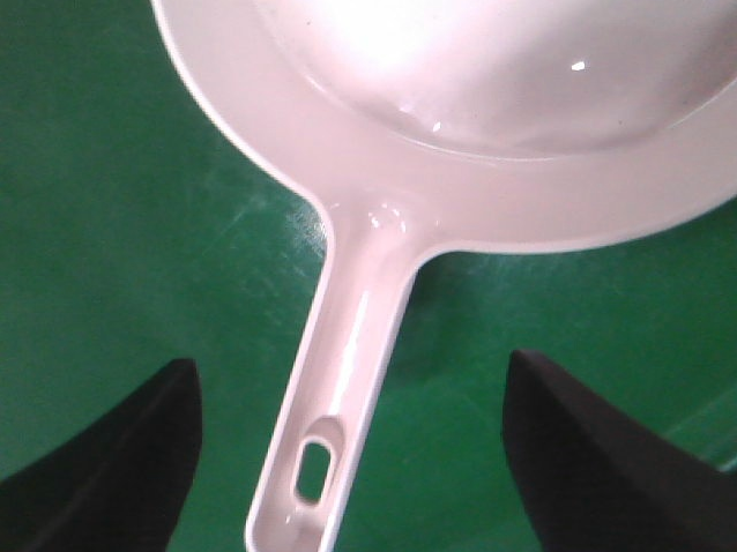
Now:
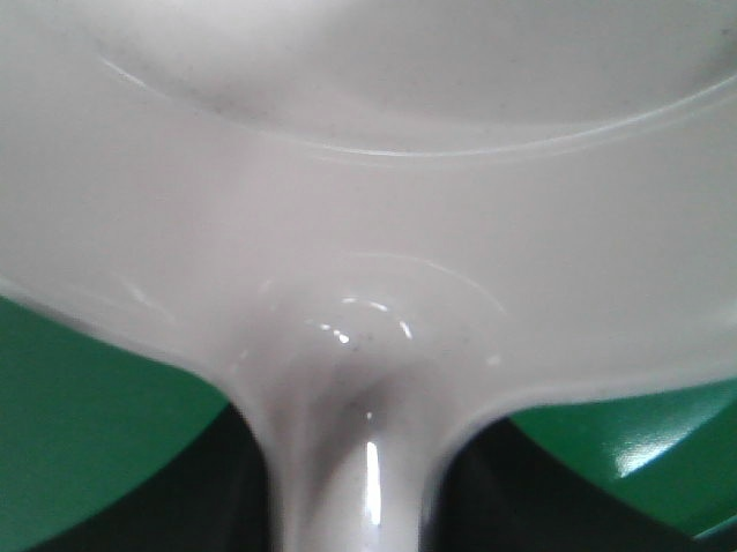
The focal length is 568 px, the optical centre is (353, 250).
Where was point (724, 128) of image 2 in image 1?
[635, 160]
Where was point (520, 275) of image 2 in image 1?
[505, 214]
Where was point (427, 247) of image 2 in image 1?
[456, 192]
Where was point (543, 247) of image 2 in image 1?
[521, 203]
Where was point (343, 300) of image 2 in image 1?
[402, 207]
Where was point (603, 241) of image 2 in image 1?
[556, 206]
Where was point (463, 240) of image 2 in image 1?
[477, 192]
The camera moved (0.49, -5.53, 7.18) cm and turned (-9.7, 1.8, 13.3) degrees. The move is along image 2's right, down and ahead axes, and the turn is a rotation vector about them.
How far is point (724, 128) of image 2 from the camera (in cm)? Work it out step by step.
Match in image 1: (635, 160)
Lens distortion: small
Without the rotation = (635, 160) rotated by (9.7, -1.8, -13.3) degrees = (587, -4)
Disparity in x = 587 - 724 = -137 px
Pixels from centre = 587 - 353 = 234 px
Depth = (focal length * move right - pixels from centre * move ahead) / disparity = (568 * 0.49 - 234 * 7.18) / (-137) = (278.32 - 1680.12) / (-137) = -1401.8 / (-137) = 10.2 cm
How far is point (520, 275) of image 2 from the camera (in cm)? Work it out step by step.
Match in image 1: (505, 214)
Lens distortion: small
Without the rotation = (505, 214) rotated by (9.7, -1.8, -13.3) degrees = (467, 84)
Disparity in y = 84 - 275 = -191 px
Pixels from centre = 84 - 250 = -166 px
Depth = (focal length * move down - pixels from centre * move ahead) / disparity = (568 * (-5.53) - (-166) * 7.18) / (-191) = (-3141.04 - (-1191.88)) / (-191) = -1949.16 / (-191) = 10.2 cm
